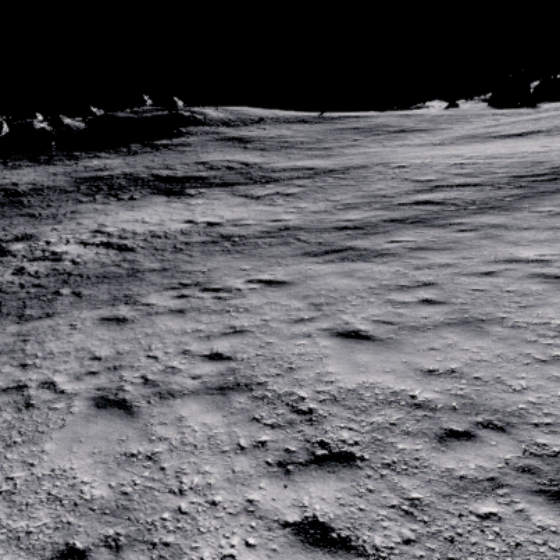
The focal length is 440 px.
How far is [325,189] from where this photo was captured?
24.9 metres

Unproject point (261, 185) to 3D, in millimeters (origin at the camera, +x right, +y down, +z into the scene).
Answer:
(-1318, -5819, 29160)

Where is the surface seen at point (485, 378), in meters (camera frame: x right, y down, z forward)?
(2.58, 1.29, 5.96)

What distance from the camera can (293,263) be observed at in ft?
42.3

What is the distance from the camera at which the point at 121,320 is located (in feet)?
32.7

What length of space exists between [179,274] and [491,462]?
1033cm

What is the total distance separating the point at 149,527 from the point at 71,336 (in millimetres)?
6453

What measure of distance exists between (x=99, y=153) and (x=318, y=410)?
51.9m

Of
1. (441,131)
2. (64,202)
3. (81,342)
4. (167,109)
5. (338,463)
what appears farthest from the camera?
(167,109)

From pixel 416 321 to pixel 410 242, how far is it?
5780 millimetres

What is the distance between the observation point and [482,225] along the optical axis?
45.9ft

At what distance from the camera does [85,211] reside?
2655cm

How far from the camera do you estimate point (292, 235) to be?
16.1m

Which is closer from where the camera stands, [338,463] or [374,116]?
[338,463]

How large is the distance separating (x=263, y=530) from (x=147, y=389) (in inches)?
135

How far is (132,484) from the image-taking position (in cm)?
453

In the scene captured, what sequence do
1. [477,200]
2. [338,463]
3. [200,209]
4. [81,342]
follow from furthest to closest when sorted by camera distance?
1. [200,209]
2. [477,200]
3. [81,342]
4. [338,463]

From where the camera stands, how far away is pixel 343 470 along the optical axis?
450 cm

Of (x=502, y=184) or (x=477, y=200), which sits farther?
(x=502, y=184)

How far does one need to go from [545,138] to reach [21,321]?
36.5 m

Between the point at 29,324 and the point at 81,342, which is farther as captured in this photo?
the point at 29,324

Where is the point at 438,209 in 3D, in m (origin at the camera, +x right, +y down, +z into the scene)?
(5.46, -2.38, 17.14)

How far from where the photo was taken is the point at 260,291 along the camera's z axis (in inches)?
425
